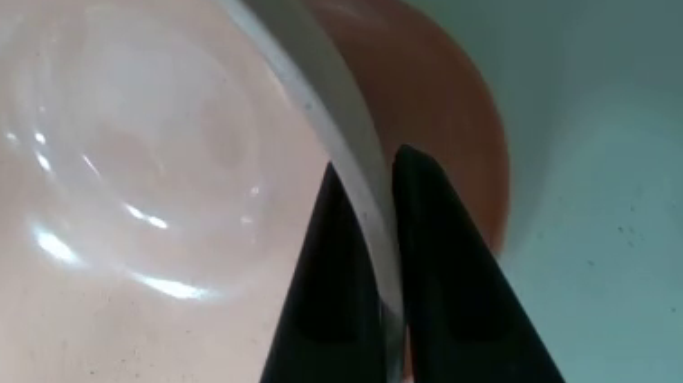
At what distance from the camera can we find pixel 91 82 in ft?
0.469

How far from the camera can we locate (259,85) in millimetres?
132

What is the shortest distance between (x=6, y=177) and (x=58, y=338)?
4.5cm

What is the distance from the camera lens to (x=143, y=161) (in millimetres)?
152

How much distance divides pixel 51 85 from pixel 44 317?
6.3 cm

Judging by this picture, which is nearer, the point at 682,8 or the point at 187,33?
the point at 187,33

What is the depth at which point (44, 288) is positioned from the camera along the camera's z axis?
0.527 feet

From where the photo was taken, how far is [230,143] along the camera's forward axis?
0.141 metres

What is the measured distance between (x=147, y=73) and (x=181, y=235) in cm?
4.5

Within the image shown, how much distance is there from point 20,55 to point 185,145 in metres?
0.045

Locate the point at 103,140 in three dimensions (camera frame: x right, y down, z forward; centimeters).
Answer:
(-6.1, -1.3, 15.1)

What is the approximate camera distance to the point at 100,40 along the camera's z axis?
137 mm

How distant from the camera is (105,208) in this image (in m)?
0.161

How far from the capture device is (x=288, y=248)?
0.479ft

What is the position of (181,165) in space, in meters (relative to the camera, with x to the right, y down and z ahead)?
(-0.040, -0.006, 0.149)

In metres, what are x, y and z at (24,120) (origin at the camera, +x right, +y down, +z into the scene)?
(-0.081, -0.018, 0.150)

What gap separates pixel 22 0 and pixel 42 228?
6.2 cm

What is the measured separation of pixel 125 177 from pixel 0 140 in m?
0.033

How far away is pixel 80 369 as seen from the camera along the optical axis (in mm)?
157
